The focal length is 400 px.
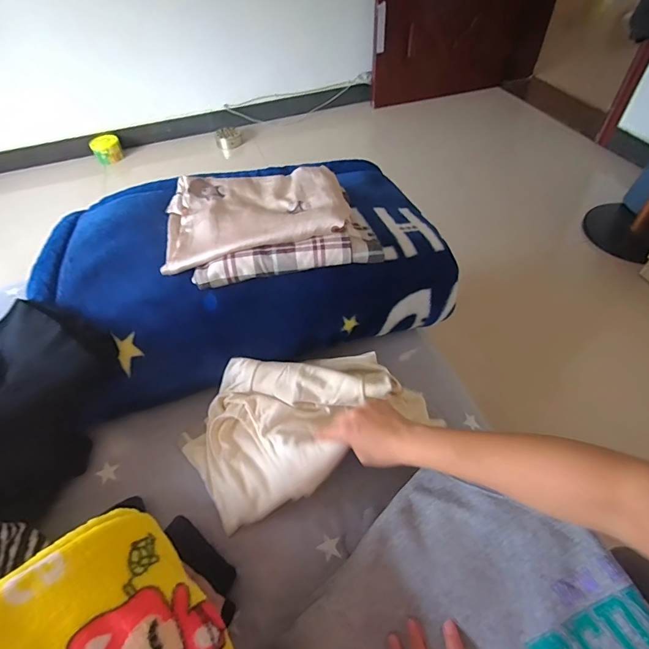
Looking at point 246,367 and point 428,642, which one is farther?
point 246,367

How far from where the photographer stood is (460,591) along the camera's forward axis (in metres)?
0.401

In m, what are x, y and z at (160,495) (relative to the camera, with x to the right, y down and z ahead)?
(-0.228, 0.236, 0.551)

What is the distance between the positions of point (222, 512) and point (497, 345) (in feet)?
6.103

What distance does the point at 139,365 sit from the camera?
567 millimetres

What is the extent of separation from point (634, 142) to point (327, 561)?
7.979 feet

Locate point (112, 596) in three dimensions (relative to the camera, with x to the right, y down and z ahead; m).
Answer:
(-0.172, 0.221, 0.324)

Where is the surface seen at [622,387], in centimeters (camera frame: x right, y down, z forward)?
(120.1, 25.6, 160.4)

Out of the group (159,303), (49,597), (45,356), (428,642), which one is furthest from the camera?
(159,303)

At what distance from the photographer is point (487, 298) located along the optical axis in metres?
2.094

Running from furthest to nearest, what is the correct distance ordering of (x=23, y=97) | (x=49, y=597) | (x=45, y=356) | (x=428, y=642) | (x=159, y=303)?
(x=23, y=97) > (x=159, y=303) > (x=45, y=356) > (x=428, y=642) > (x=49, y=597)

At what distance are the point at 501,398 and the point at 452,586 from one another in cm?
186.2

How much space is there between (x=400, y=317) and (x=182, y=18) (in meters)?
2.414

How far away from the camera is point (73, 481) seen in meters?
0.569

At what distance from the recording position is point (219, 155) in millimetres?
2274

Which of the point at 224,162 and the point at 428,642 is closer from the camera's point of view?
the point at 428,642

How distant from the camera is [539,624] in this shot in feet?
1.235

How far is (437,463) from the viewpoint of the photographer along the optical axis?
418 millimetres

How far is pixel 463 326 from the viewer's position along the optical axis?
218.7 cm

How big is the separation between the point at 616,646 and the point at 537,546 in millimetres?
91

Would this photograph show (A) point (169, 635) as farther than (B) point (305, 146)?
No

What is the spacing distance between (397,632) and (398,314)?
0.412 m

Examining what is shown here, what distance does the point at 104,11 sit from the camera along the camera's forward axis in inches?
79.15
